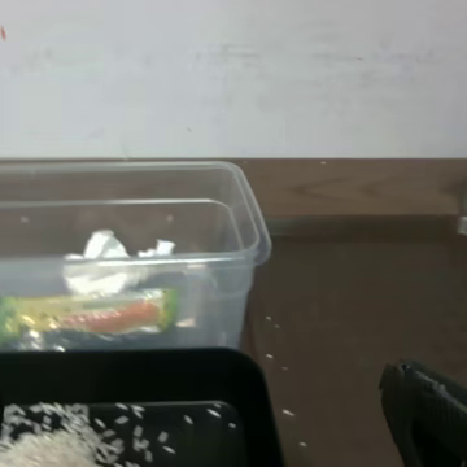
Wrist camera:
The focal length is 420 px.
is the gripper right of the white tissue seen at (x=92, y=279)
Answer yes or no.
yes
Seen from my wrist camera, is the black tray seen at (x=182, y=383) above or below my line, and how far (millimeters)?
129 mm down
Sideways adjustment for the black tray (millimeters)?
5 mm to the left
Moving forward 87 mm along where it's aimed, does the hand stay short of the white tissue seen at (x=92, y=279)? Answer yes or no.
yes
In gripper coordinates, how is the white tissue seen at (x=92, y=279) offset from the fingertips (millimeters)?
54 mm to the left, 53 mm down, 128 mm forward
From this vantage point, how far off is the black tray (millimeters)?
approximately 266 mm
